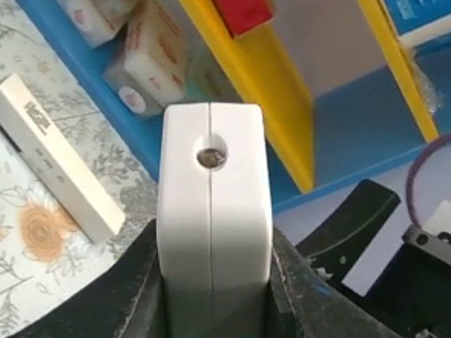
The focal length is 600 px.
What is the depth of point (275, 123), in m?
0.59
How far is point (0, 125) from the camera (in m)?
0.46
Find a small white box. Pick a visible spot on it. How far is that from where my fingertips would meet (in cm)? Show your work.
Where the fingertips would meet: at (218, 238), depth ~ 14.9 cm
Small white box: at (19, 114), depth ~ 44.6 cm
Ahead = object depth - fingertip depth = 44.6 - 14.9 = 29.7 cm
Right of the fingertips ~ -15.1 cm
Down from the fingertips ~ -5.6 cm
Distance = sqrt(ahead**2 + right**2 + down**2) = sqrt(29.7**2 + (-15.1)**2 + (-5.6)**2) = 33.8 cm
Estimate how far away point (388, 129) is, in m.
0.63
